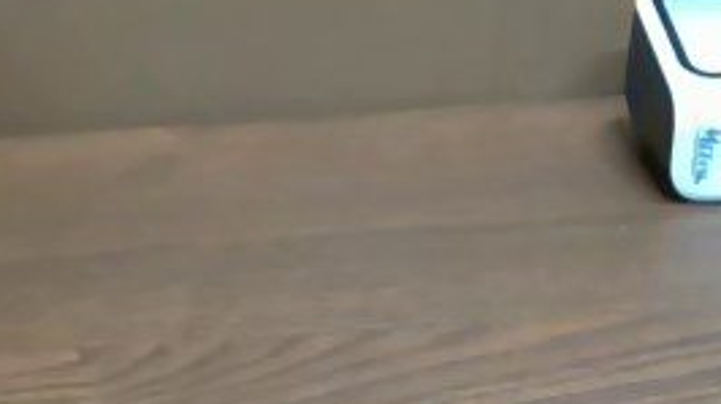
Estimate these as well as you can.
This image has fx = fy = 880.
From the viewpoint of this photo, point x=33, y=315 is 414 mm away.
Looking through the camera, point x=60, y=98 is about 611 mm away.
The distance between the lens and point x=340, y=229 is 486 mm.
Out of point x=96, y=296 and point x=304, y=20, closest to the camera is point x=96, y=296.
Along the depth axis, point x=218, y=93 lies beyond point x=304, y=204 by 112 mm.
